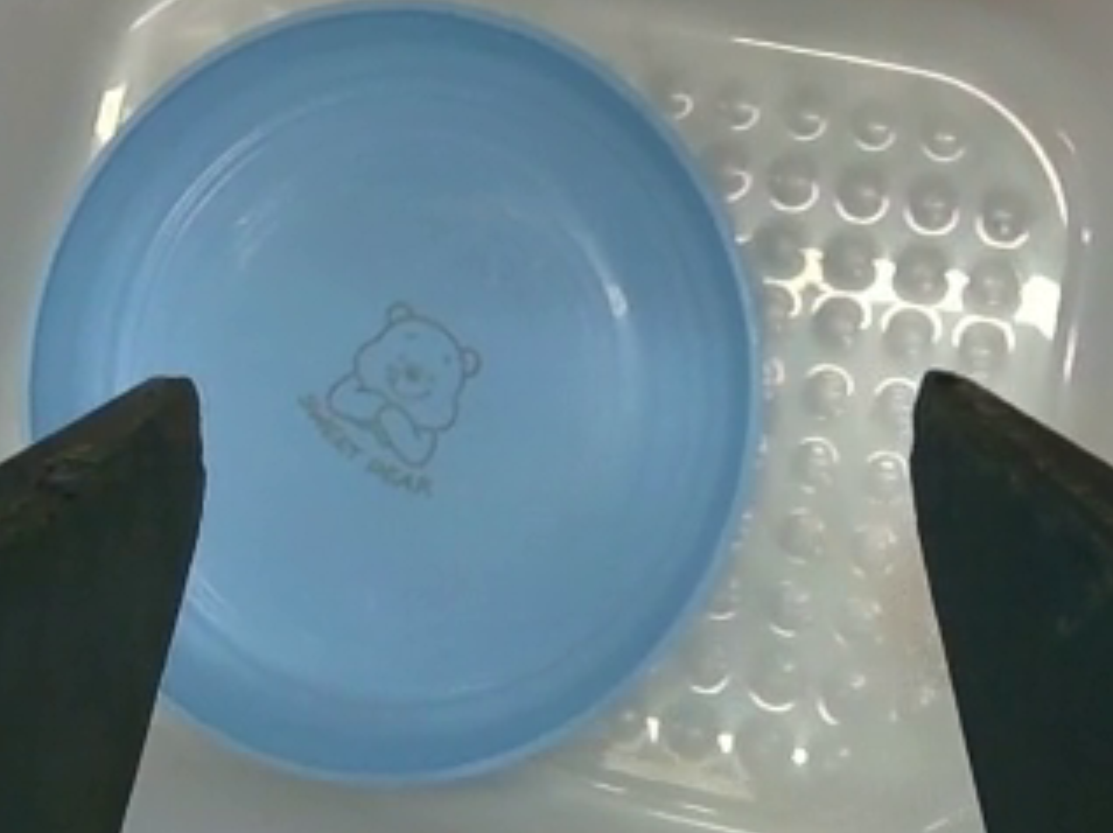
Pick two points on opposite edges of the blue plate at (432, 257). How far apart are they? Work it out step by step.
Real size ≈ 19.7 cm
Edges: (238, 40), (579, 723)
Size in pixels = √((579 - 238)² + (723 - 40)²) = 763 px
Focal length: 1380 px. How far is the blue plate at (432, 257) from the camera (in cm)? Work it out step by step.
Distance from the camera = focal length · real size / size in pixels = 1380 · 19.7 / 763 = 35.6 cm
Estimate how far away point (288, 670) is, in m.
0.36
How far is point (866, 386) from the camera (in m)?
0.35
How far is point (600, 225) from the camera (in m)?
0.36
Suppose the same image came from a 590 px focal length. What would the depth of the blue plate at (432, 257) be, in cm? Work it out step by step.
Distance from the camera = focal length · real size / size in pixels = 590 · 19.7 / 763 = 15.2 cm
